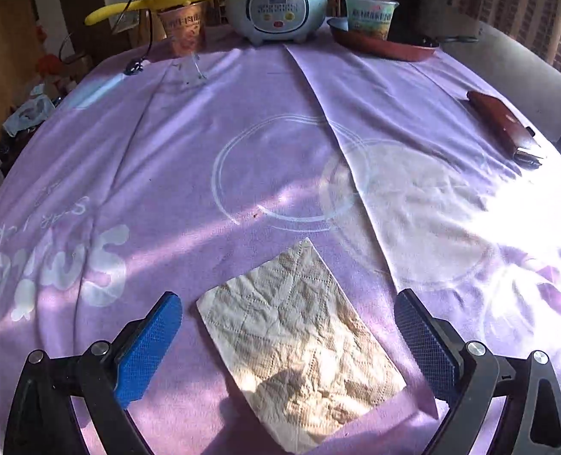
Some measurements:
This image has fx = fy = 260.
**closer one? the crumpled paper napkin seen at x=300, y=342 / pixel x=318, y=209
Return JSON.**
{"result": "crumpled paper napkin seen at x=300, y=342"}

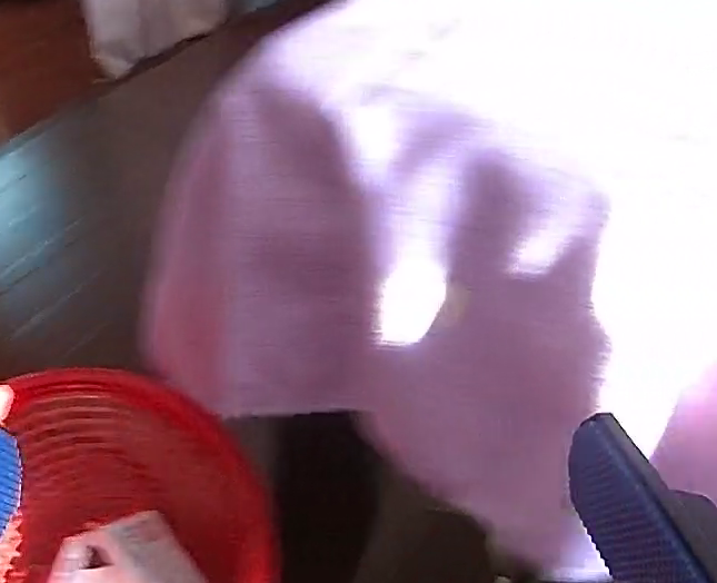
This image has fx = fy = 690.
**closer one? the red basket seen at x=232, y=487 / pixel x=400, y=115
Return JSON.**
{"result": "pixel x=400, y=115"}

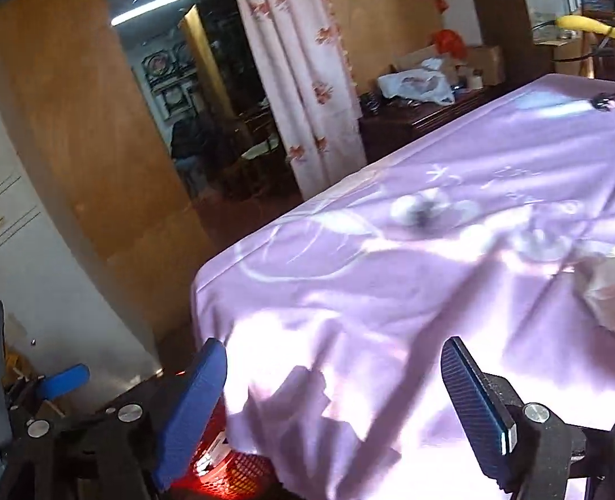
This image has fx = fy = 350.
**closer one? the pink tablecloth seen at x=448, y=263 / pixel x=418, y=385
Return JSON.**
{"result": "pixel x=418, y=385"}

